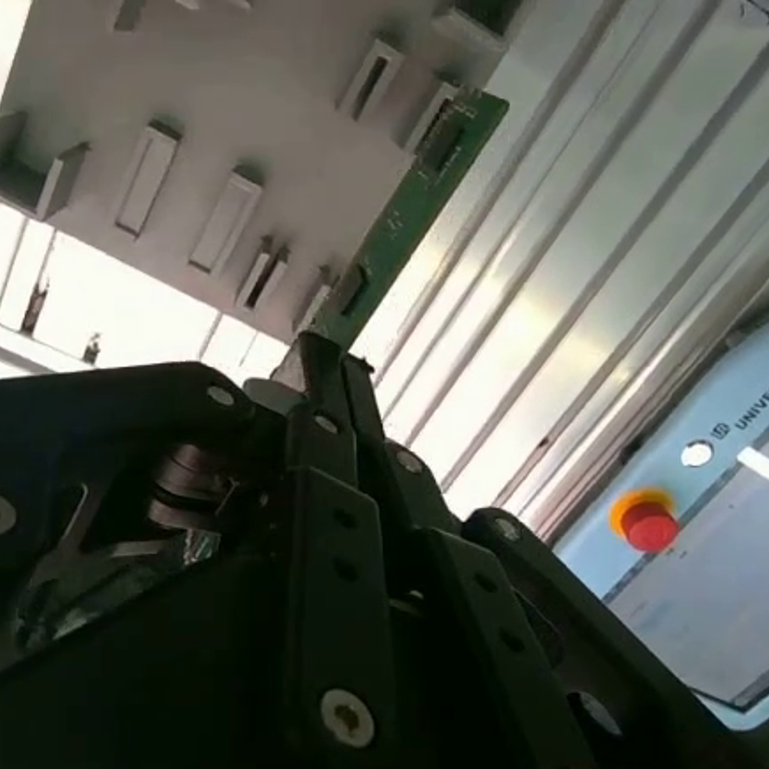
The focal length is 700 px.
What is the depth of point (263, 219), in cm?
36.9
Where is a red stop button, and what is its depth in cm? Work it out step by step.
Pixel: (649, 528)
Edge pixels: (649, 503), (649, 551)
Span in pixels = 551 − 503 = 48 px
Actual span ≈ 2.9 cm
Distance from the camera = focal length × actual span / span in pixels = 700 × 2.9 / 48 = 42.3 cm
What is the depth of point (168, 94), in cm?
34.1
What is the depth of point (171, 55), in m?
0.33
